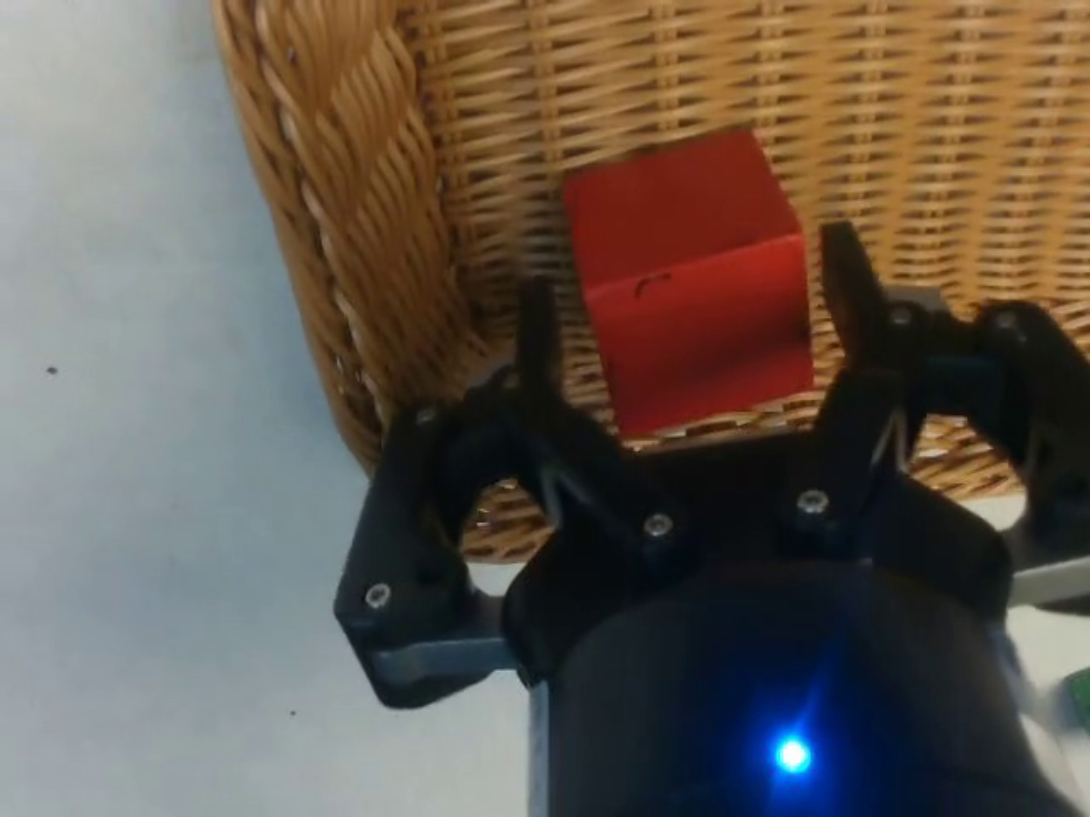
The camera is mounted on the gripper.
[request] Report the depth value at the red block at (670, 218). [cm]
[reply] around 23.9 centimeters
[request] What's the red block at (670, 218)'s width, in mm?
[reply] around 49 millimeters
